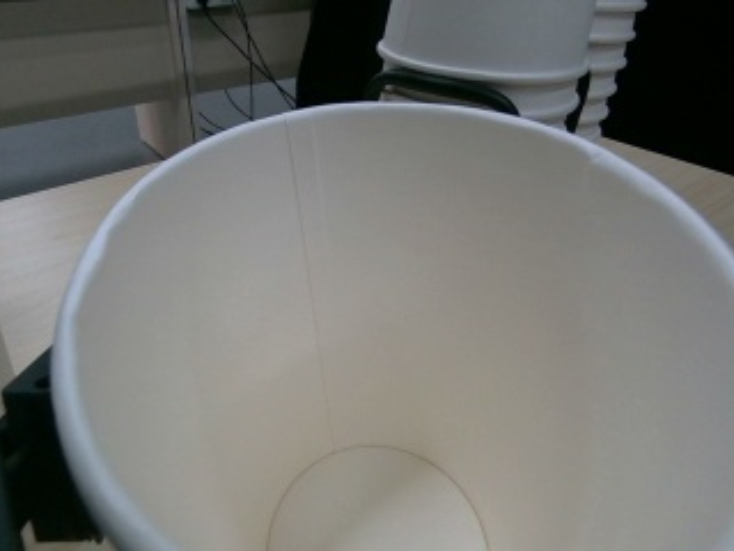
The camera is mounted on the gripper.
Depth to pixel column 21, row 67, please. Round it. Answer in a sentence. The depth is 4 feet.
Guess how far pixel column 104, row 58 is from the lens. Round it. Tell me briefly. Somewhere near 5 feet.
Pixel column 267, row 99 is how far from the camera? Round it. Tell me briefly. Looks like 6 feet.
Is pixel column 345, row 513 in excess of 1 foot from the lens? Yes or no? no
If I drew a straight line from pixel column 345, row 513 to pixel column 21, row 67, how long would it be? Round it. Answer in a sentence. They're about 5 feet apart.
